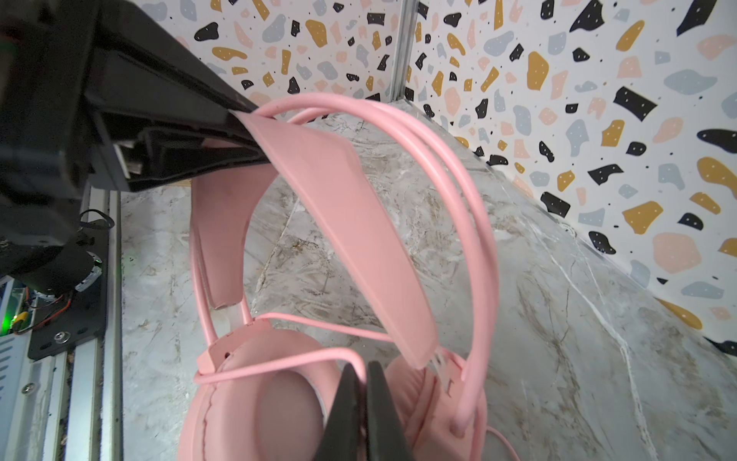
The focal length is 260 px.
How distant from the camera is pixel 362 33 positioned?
65.9cm

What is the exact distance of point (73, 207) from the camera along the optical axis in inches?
3.97

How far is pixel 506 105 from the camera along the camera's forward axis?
1.800 ft

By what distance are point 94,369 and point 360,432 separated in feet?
1.33

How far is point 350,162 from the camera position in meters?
0.13

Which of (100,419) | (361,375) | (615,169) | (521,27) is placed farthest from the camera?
(521,27)

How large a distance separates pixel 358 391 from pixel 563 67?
0.59m

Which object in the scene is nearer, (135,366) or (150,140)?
(150,140)

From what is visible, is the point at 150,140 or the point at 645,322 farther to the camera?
the point at 645,322

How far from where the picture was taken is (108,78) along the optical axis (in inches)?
3.51

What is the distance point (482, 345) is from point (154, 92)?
5.84 inches

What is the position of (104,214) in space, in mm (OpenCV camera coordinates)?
(-429, -22, 429)

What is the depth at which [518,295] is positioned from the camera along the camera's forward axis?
0.40m

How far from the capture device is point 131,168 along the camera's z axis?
0.392 feet

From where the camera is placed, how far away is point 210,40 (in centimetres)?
52.3

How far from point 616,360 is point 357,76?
0.77 meters

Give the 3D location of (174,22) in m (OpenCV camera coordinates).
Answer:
(-0.350, -0.358, 0.482)
